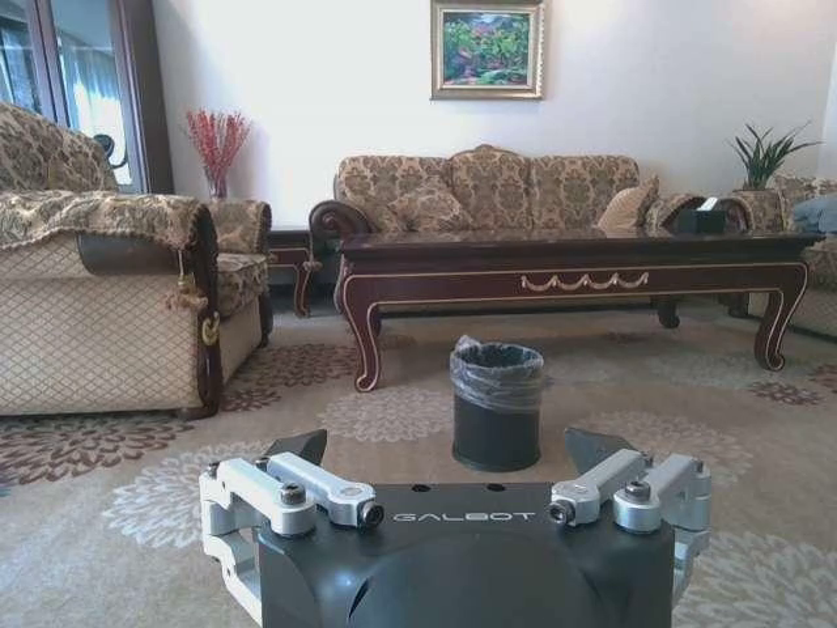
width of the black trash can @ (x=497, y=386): 20 cm
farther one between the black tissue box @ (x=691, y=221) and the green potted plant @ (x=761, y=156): The green potted plant
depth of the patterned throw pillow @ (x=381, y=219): 294 cm
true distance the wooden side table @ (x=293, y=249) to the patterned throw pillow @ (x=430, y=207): 89 cm
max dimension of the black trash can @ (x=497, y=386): 34 cm
